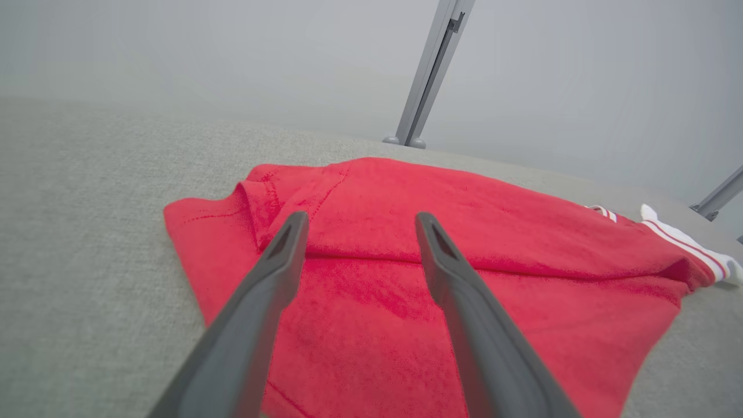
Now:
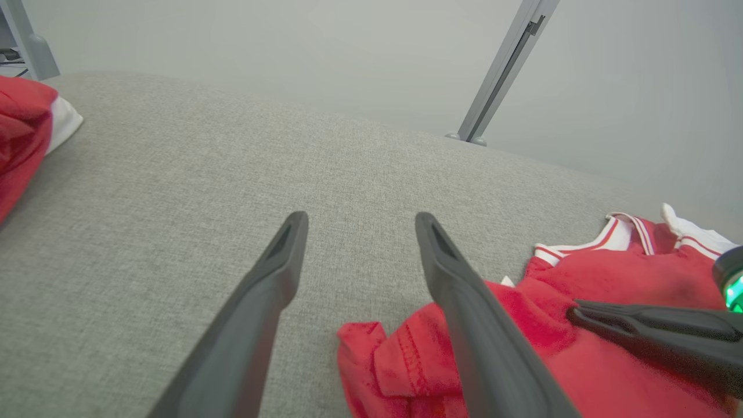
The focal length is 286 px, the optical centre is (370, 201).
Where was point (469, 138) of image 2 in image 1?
[407, 140]
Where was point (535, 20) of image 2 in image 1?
[455, 17]
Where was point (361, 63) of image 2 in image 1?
[284, 70]
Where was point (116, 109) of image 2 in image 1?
out of view
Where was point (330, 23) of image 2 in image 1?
[244, 29]
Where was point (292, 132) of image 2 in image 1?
[176, 150]
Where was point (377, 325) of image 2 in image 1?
hidden
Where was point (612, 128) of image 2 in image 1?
[542, 118]
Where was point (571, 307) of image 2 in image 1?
hidden
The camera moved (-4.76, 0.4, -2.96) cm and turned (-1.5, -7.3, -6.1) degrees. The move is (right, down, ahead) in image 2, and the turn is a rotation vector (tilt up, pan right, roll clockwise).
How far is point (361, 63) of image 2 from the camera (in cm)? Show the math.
Same point in image 1: (284, 70)
Lens distortion: small
With the camera's turn undone = (284, 70) rotated by (1.5, 7.3, 6.1) degrees = (336, 58)
Shift in x = 336 - 361 = -25 px
Pixels from centre = 336 - 370 = -34 px
Depth = (focal length * move right - pixels from centre * move ahead) / shift = (286 * (-4.76) - (-34) * (-2.96)) / (-25) = (-1361.36 - 100.64) / (-25) = -1462 / (-25) = 58.5 cm
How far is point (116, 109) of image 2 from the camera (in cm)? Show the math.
Same point in image 1: out of view, so can't triangulate
Depth by eye ≈ 25.0 cm
